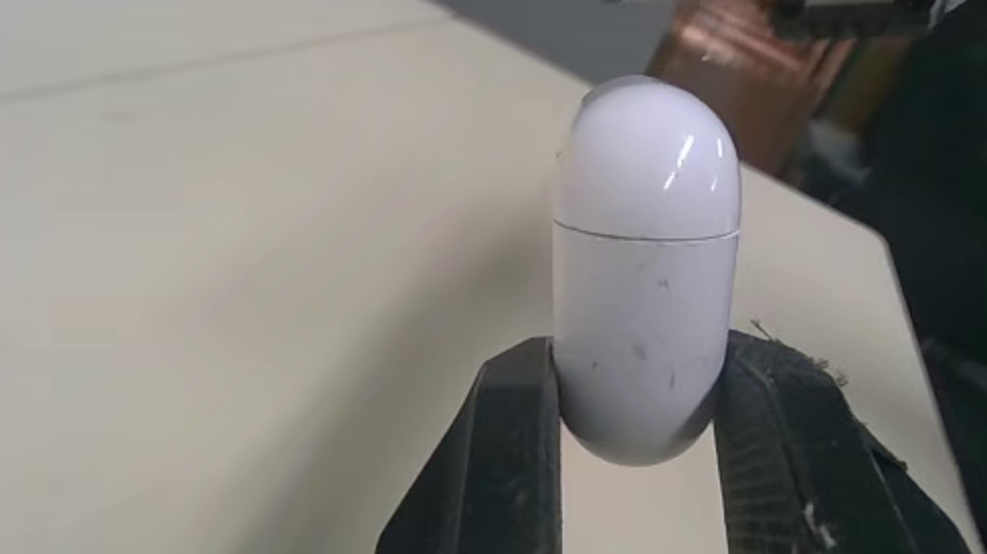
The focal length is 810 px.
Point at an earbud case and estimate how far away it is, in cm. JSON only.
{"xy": [644, 263], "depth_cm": 8.0}
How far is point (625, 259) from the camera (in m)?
0.080
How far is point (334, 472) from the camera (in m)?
0.205
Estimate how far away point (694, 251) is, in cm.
8.1
